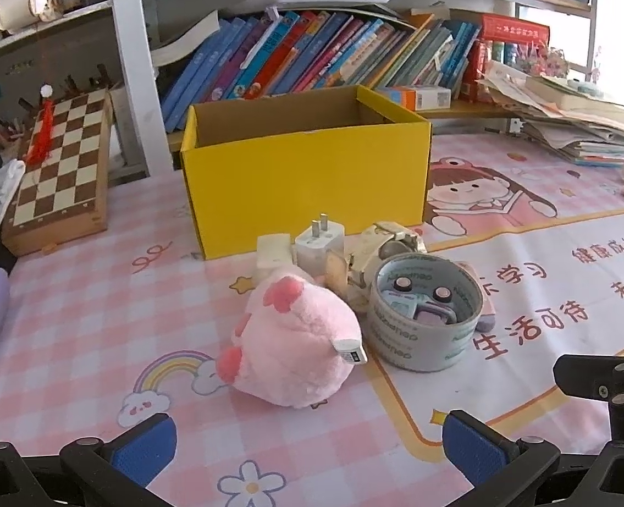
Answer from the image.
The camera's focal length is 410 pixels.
| closest between pixel (612, 221) and pixel (266, 264) | Pixel (266, 264) |
| closest between pixel (44, 428) and pixel (457, 120) | Pixel (44, 428) |
| closest between pixel (601, 328) and pixel (380, 62) | Pixel (601, 328) |
